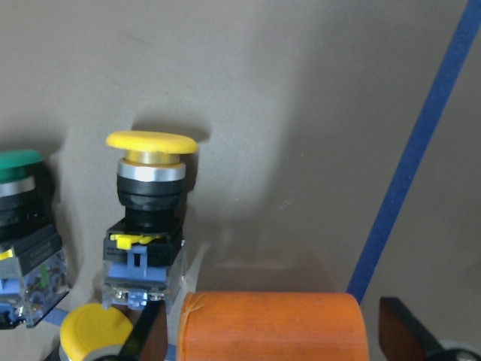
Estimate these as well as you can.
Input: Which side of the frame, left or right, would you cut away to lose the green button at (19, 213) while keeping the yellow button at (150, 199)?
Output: left
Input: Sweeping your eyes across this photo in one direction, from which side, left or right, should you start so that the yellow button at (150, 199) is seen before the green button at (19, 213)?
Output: right
